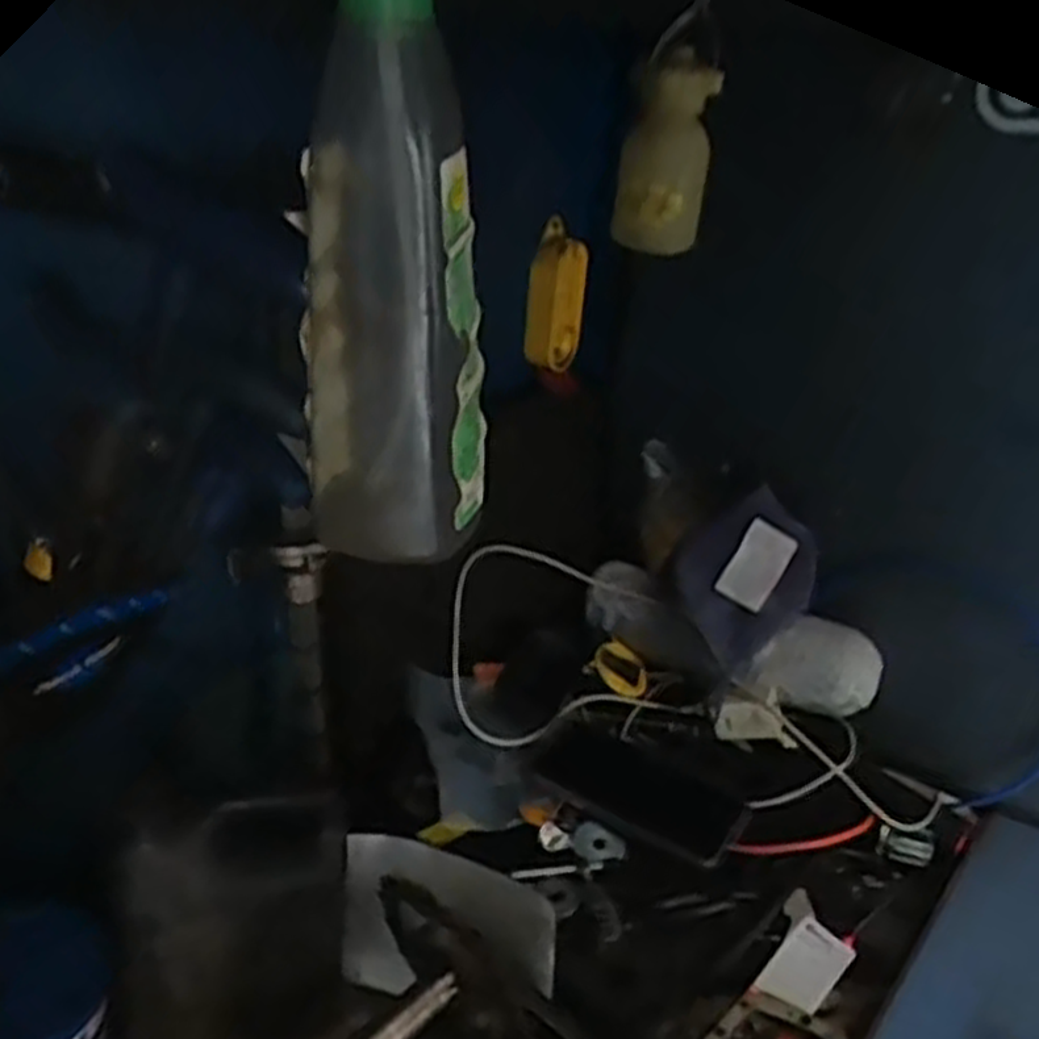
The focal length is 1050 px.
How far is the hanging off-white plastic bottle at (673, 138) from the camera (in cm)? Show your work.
Endpoints: (685, 46), (648, 254)
True span ≈ 9.9 cm
Span in pixels = √((685 - 648)² + (254 - 46)²) = 211 px
Distance from the camera = focal length · true span / span in pixels = 1050 · 9.9 / 211 = 49.3 cm
